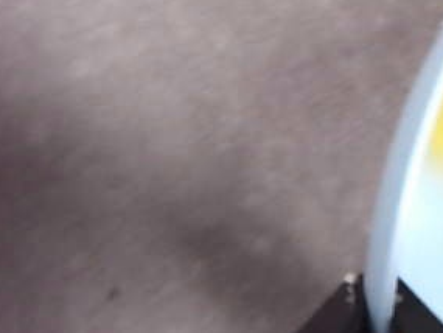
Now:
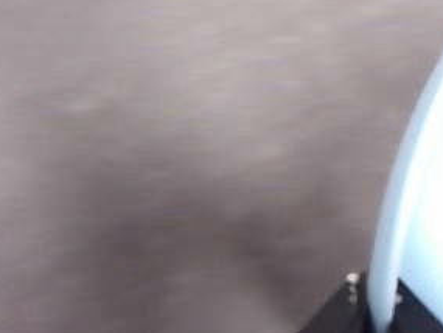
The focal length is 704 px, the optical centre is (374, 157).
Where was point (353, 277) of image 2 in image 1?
on the gripper
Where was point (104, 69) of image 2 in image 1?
out of view
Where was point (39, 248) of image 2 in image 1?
out of view
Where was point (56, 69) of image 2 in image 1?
out of view
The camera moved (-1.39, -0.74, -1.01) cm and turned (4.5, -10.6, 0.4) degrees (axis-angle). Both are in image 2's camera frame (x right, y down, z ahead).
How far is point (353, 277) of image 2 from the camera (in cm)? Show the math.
In image 1: it moves with the camera, so can't triangulate
Estimated depth ≈ 12.9 cm
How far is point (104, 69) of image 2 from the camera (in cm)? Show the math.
In image 1: out of view, so can't triangulate
Estimated depth ≈ 37.0 cm
